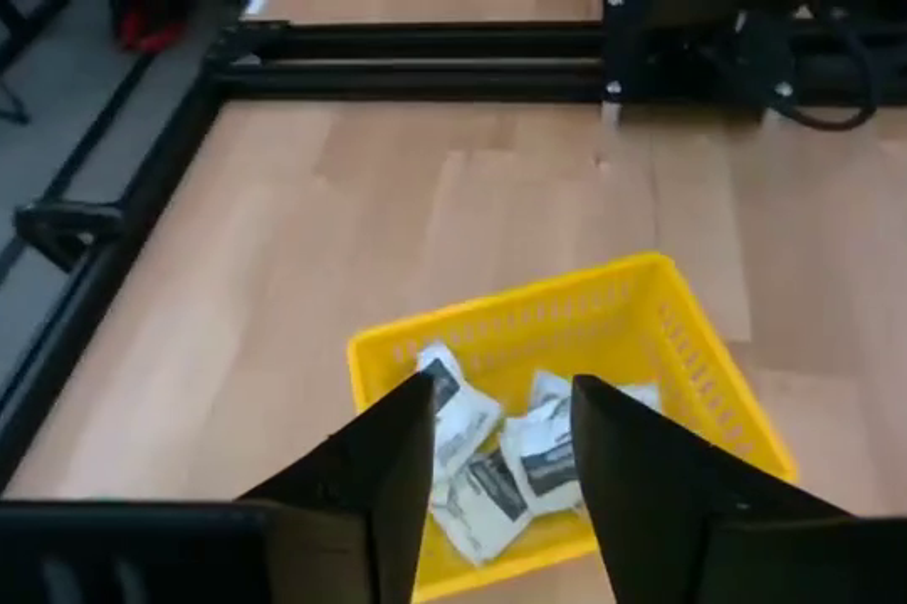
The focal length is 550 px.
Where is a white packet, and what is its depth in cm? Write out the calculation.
Location: (482, 514)
Endpoints: (448, 540), (514, 480)
Size in pixels = √((514 - 448)² + (540 - 480)²) = 89 px
Real size ≈ 4.0 cm
Depth = focal length × real size / size in pixels = 550 × 4.0 / 89 = 24.7 cm
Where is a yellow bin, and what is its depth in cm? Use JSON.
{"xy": [608, 321], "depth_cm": 27.3}
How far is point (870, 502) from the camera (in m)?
0.236
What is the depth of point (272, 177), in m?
0.400
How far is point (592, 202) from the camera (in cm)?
34.6
